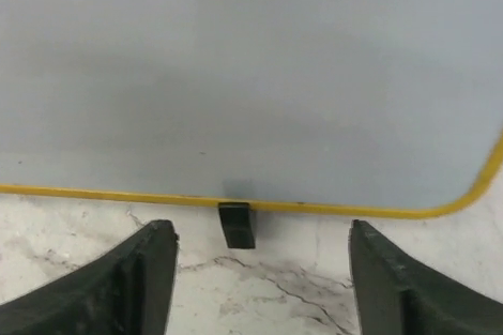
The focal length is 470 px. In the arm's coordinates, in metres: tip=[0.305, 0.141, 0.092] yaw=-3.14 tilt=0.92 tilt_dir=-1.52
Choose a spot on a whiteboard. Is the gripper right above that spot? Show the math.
Whiteboard: pixel (273, 56)
Going straight down, the gripper lands at: (280, 217)
Error right in the image ≈ 0.005 m
Error up in the image ≈ 0.052 m
Image right, in the arm's axes = (cos(yaw), sin(yaw)) = (cos(-3.14), sin(-3.14)) = (-1.000, -0.002)
Image up, in the arm's axes = (-sin(yaw), cos(yaw)) = (0.002, -1.000)
Move = error right × image right + error up × image up = 0.005 × (-1.000, -0.002) + 0.052 × (0.002, -1.000) = (-0.005, -0.052) m
Goal = tip + move = (0.305, 0.141) + (-0.005, -0.052) = (0.300, 0.089) m
Distance to move = √((-0.005)² + (-0.052)²) = 0.052 m
Lined up (within 0.02 m)? 0.052 ≥ 0.02, so no
